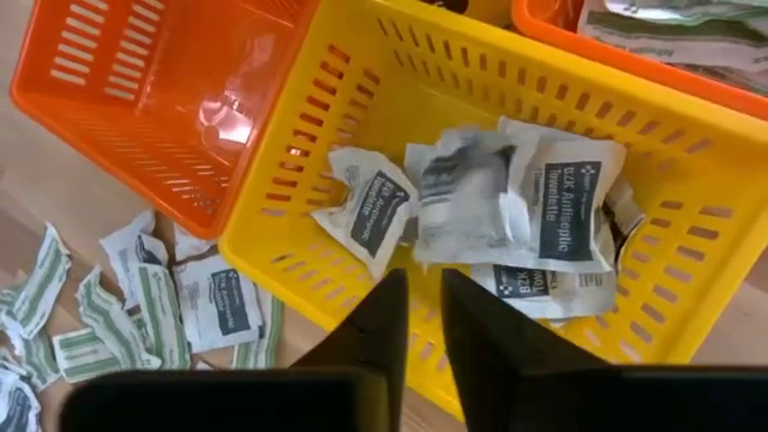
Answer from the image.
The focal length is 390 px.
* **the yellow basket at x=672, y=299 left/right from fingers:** 7.2 cm right
